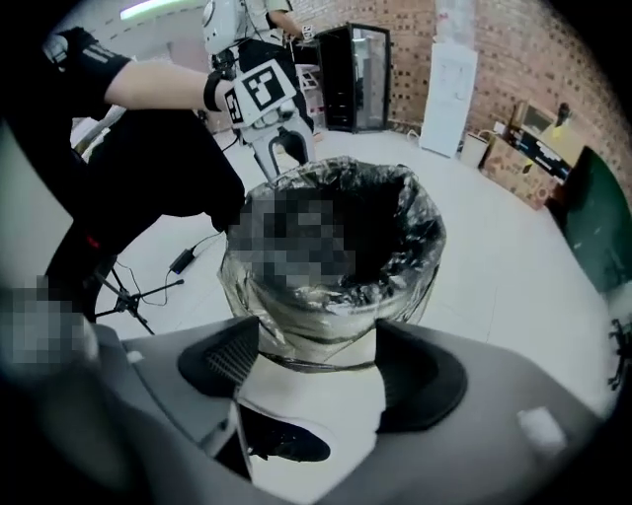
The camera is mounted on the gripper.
camera to pixel (204,311) distance pls
16.0 inches
What distance is pixel (280,168) from the camera at?
37.2 inches
depth check: pixel (423,194) beyond pixel (186,292)? Return a boolean.
False
From where this photo was taken, how far away is pixel (348,112)?
46.1 inches
Find the distance between pixel (387,163) and the camera.
32.1 inches
What's the camera's distance to pixel (290,109)?
7.1 inches
